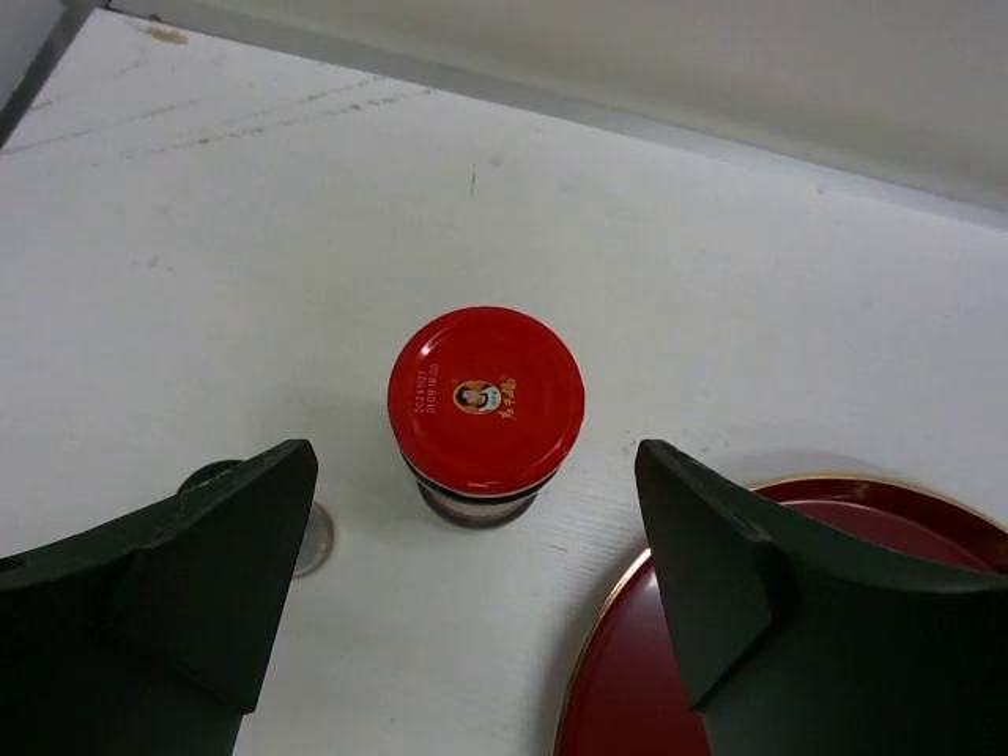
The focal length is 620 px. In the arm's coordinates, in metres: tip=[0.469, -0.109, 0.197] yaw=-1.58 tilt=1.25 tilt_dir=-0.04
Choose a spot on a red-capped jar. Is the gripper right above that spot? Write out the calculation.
Red-capped jar: at (484, 385)
Spot straight below the gripper: (465, 494)
Offset right in the picture ~ 0.006 m
Offset up in the picture ~ 0.036 m
Picture right, in the arm's axes = (cos(yaw), sin(yaw)) = (cos(-1.58), sin(-1.58)) = (-0.009, -1.000)
Picture up, in the arm's axes = (-sin(yaw), cos(yaw)) = (1.000, -0.009)
Move = offset right * picture right + offset up * picture up = 0.006 * (-0.009, -1.000) + 0.036 * (1.000, -0.009) = (0.036, -0.006) m
New position = tip + move = (0.469, -0.109) + (0.036, -0.006) = (0.505, -0.115) m
Distance to move = sqrt(0.036**2 + (-0.006)**2) = 0.036 m
Lined up (within 0.02 m)? 0.036 >= 0.02, so no
